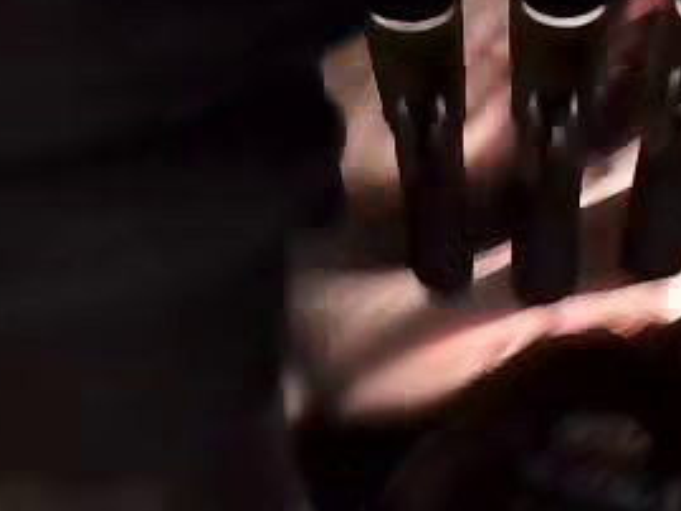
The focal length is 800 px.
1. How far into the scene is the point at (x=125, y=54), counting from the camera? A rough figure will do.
~70 mm
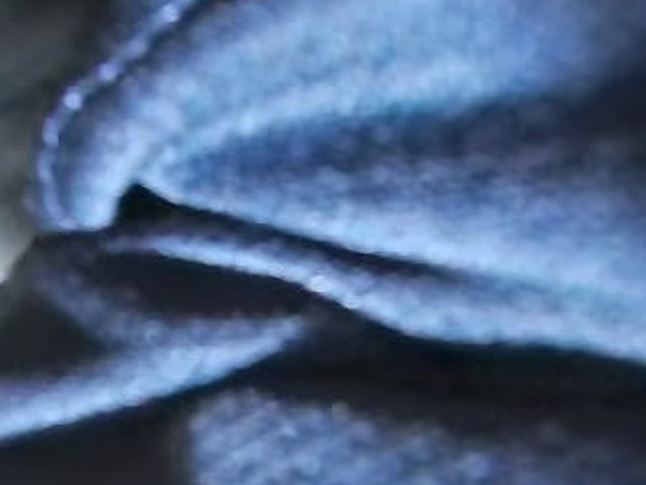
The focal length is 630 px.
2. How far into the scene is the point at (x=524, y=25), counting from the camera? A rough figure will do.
~53 mm
